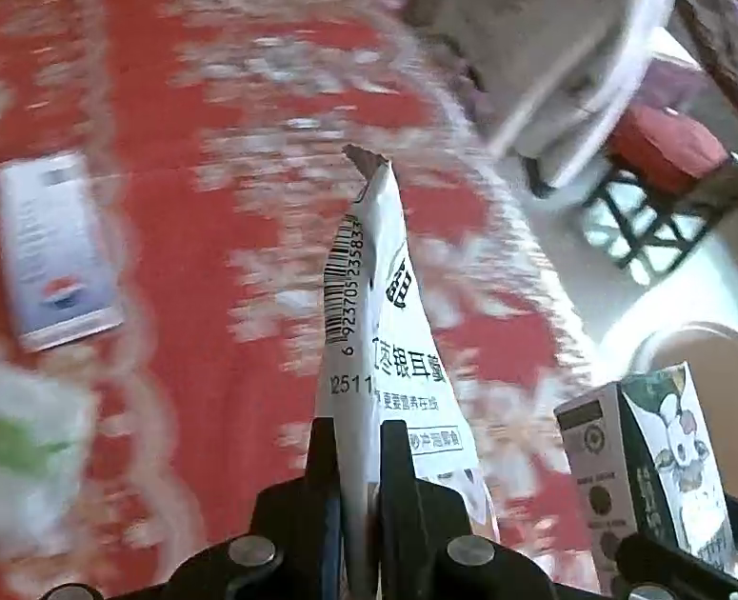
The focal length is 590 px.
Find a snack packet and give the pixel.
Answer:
[382, 344]

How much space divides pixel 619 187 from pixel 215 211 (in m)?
1.702

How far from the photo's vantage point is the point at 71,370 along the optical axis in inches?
10.01

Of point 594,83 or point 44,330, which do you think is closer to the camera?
point 44,330

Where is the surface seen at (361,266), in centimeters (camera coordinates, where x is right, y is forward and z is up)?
(-0.2, 12.6, 0.7)

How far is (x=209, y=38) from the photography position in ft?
1.396

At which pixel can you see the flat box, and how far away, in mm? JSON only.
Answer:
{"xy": [56, 250], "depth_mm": 264}

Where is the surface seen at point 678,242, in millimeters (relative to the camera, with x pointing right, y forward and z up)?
(942, 1607, 174)

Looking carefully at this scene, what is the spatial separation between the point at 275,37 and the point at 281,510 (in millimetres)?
444

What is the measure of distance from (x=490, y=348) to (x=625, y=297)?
1.383 m

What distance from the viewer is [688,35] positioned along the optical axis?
2.147m

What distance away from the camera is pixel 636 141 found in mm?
1399

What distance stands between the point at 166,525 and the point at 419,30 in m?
1.103

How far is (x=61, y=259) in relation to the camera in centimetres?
26.2

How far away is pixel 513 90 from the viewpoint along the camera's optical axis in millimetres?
905

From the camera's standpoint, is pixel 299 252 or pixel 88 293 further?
pixel 299 252

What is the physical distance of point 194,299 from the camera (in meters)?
0.296

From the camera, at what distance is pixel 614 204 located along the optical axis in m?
1.604

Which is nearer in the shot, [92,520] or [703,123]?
[92,520]
